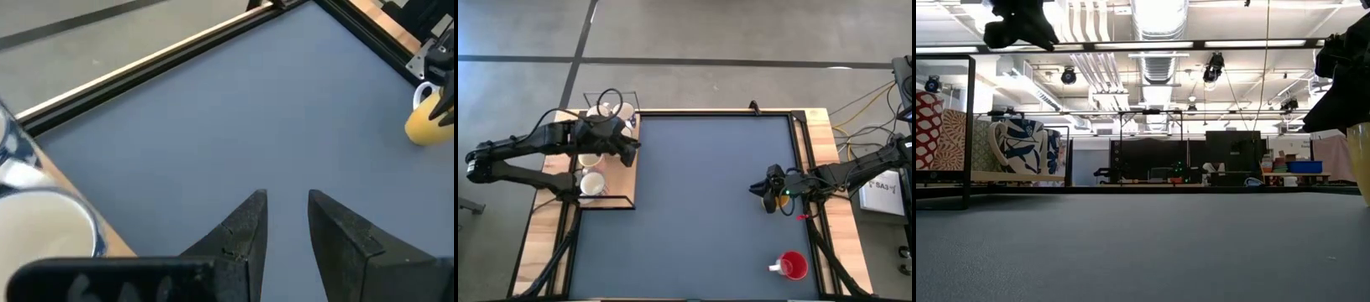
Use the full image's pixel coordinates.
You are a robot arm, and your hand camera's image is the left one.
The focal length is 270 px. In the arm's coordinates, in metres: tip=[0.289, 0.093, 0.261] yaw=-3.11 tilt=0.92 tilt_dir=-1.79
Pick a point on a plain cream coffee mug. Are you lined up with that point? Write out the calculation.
Plain cream coffee mug: at (38, 222)
Going straight down, the gripper lands at: (205, 274)
Gap right in the image ≈ -0.135 m
Gap up in the image ≈ 0.015 m
Image right, in the arm's axes = (cos(yaw), sin(yaw)) = (cos(-3.11), sin(-3.11)) = (-1.000, -0.032)
Image up, in the arm's axes = (-sin(yaw), cos(yaw)) = (0.032, -1.000)
Move = gap right × image right + gap up × image up = -0.135 × (-1.000, -0.032) + 0.015 × (0.032, -1.000) = (0.135, -0.011) m
Goal = tip + move = (0.289, 0.093) + (0.135, -0.011) = (0.424, 0.082) m
Distance to move = √(0.135² + (-0.011)²) = 0.135 m
Lined up (within 0.02 m)? 0.135 ≥ 0.02, so no
